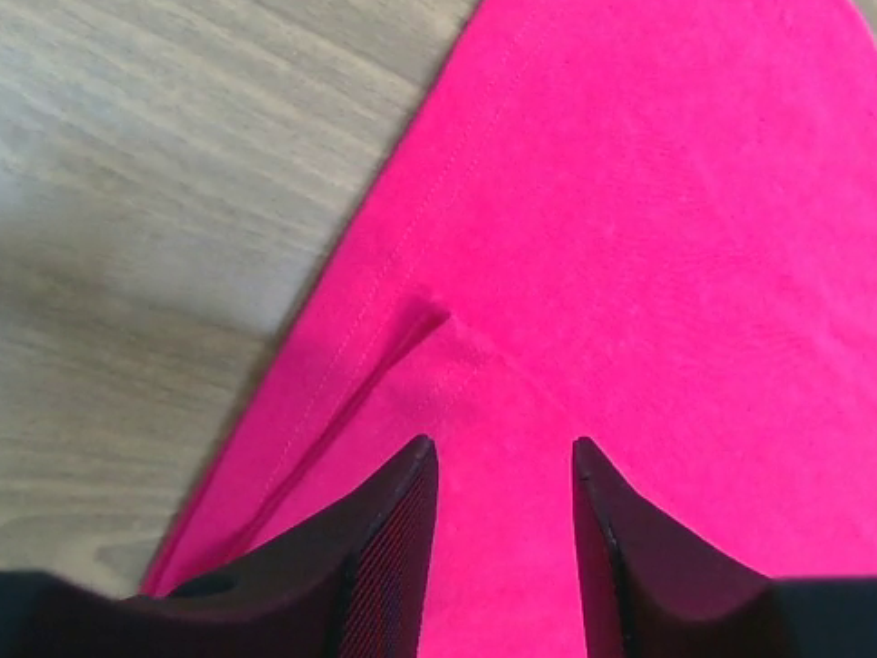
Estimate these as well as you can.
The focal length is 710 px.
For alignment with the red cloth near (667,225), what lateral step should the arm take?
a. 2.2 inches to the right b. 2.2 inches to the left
a
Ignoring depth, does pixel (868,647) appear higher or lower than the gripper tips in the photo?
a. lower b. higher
a
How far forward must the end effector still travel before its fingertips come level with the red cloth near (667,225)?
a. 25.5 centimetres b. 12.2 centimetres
b
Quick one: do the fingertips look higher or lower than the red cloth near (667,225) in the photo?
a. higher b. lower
b
